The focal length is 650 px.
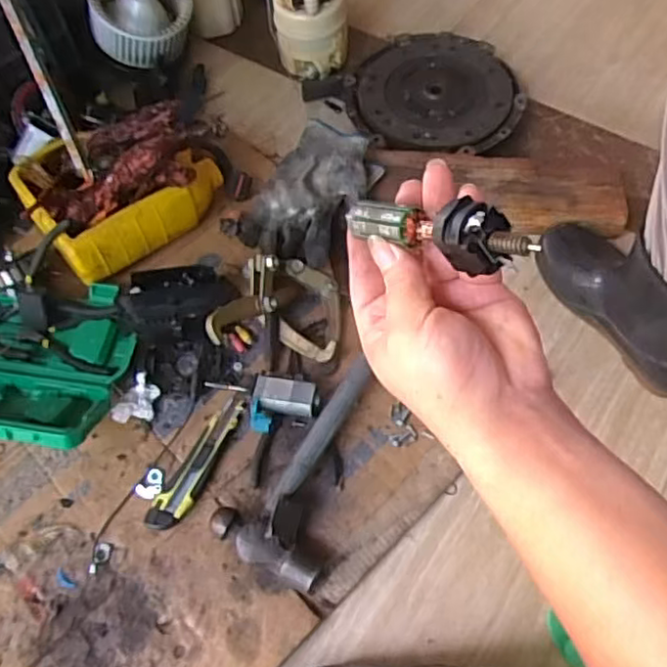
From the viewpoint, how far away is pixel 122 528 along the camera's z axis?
2.304 feet

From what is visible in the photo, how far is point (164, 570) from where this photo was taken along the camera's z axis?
67.9cm

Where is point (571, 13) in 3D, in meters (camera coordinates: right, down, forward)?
(0.383, -0.515, 1.051)

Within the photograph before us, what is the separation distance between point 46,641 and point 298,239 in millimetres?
509

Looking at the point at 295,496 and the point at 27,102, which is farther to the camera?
the point at 27,102

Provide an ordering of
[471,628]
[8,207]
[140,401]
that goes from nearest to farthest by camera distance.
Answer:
[471,628] → [140,401] → [8,207]

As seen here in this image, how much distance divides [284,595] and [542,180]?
0.580 metres

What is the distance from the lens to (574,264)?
0.759 meters

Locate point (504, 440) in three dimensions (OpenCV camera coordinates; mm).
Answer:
(77, 48, 295)

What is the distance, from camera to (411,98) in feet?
3.057

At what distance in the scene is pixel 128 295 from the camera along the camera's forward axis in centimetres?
76.6

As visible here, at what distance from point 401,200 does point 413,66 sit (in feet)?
2.305

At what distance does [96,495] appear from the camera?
0.721 m

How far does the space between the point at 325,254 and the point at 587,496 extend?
0.550 metres

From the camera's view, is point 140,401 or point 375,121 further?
point 375,121

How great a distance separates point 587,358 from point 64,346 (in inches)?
24.81

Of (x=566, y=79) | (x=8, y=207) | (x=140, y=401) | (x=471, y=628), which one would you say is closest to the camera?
(x=471, y=628)

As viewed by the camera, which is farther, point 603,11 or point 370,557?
point 603,11

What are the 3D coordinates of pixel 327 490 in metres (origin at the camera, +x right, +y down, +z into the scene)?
(-0.007, 0.170, 0.709)

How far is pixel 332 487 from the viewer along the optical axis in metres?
0.710

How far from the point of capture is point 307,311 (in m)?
0.804

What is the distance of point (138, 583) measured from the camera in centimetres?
67.7

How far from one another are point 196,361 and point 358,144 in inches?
13.40
